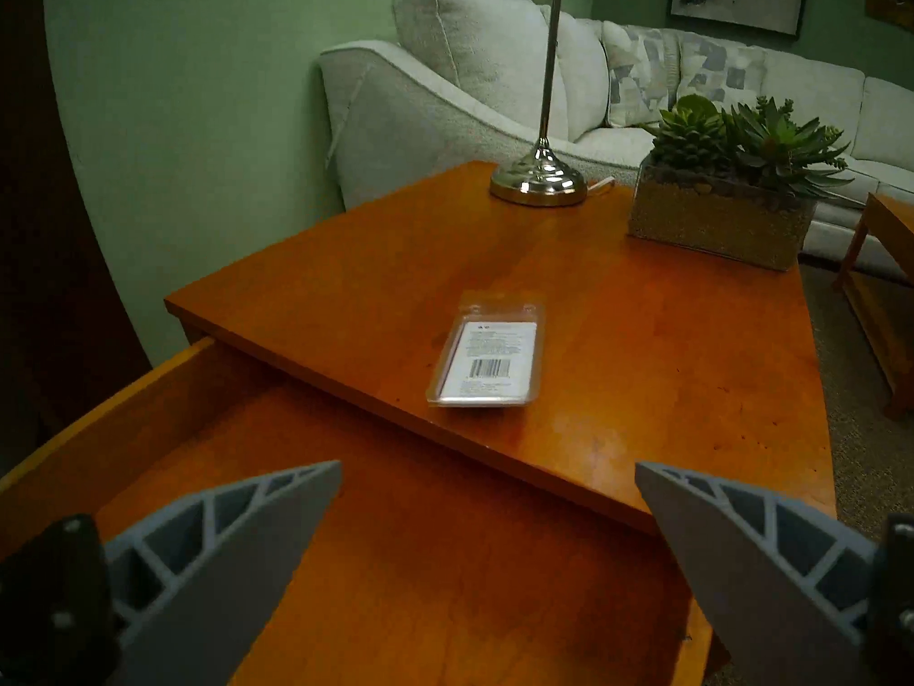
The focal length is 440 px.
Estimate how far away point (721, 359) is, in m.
0.347
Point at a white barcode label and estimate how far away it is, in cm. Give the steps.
Position in the image: (490, 369)
Edge pixels: (452, 358), (532, 367)
Apparent size = sqrt((532 - 452)**2 + (367 - 358)**2) = 81 px
Actual size ~ 5.8 cm
Distance = focal length * actual size / apparent size = 440 * 5.8 / 81 = 31.5 cm
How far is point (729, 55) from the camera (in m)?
2.017
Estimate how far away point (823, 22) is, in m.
2.015
